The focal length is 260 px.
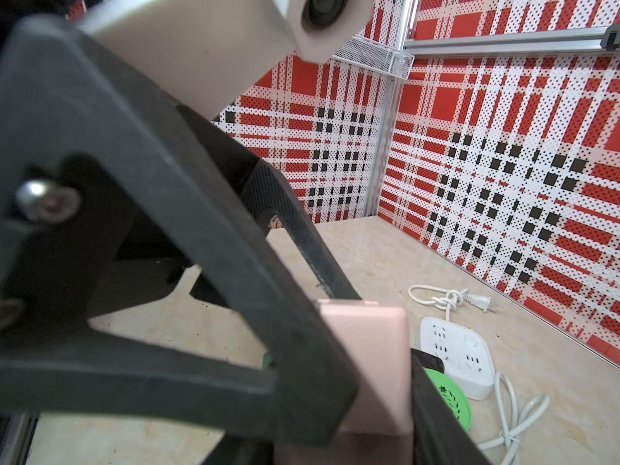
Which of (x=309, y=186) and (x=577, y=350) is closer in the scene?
(x=577, y=350)

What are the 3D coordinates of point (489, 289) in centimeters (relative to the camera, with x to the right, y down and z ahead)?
(39.7, 11.7, 53.6)

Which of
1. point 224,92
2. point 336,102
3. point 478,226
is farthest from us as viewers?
point 336,102

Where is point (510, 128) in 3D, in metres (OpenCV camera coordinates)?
(0.429, -0.210, 0.508)

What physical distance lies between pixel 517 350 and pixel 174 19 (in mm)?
544

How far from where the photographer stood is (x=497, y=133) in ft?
1.75

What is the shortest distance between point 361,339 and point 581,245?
0.62 metres

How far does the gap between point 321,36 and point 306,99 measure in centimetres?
59.3

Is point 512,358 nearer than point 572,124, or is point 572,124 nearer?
point 512,358

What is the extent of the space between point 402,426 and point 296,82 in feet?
2.17

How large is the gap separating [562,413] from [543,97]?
0.50 m

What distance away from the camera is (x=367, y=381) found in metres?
0.07

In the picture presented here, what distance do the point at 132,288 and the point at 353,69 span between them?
72.7cm

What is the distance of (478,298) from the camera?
464 mm

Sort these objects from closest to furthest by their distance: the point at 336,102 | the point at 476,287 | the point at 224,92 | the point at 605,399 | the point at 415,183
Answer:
the point at 224,92, the point at 605,399, the point at 476,287, the point at 336,102, the point at 415,183

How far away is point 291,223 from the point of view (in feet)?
0.39

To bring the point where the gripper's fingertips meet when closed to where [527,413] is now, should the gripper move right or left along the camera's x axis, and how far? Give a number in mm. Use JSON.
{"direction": "right", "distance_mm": 266}

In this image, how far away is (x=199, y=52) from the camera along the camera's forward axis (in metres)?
0.09

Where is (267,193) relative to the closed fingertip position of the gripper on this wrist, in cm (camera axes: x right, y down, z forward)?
(-2.9, -6.5, 2.9)

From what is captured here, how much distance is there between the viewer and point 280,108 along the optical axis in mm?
621

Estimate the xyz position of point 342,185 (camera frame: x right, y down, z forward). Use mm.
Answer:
(108, -141, 810)

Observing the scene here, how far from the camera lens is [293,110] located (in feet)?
2.09

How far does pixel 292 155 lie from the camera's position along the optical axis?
0.69 meters

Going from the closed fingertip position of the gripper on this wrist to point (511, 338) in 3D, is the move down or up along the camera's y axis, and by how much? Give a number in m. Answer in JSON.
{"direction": "down", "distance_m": 0.122}

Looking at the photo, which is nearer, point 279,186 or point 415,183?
point 279,186

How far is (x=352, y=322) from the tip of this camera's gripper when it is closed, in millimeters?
28

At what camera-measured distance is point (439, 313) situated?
1.488 feet
